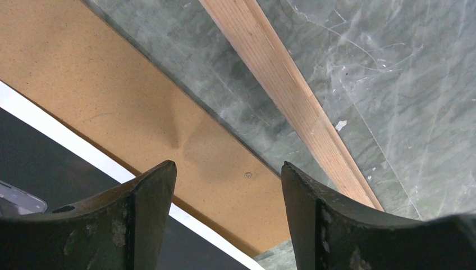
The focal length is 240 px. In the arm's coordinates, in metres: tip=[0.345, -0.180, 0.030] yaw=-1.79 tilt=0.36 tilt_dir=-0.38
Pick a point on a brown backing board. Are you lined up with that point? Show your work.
Brown backing board: pixel (72, 64)
Going straight down, the gripper lands at: (226, 148)
Error right in the picture ≈ -0.083 m
Error up in the picture ≈ 0.058 m
Picture right, in the arm's axes = (cos(yaw), sin(yaw)) = (cos(-1.79), sin(-1.79)) = (-0.217, -0.976)
Picture up, in the arm's axes = (-sin(yaw), cos(yaw)) = (0.976, -0.217)
Move = error right · picture right + error up · picture up = -0.083 · (-0.217, -0.976) + 0.058 · (0.976, -0.217) = (0.075, 0.068) m
Goal = tip + move = (0.345, -0.180) + (0.075, 0.068) = (0.420, -0.112) m
Length of the move = √(0.075² + 0.068²) = 0.101 m
Lined up (within 0.02 m)? 0.101 ≥ 0.02, so no
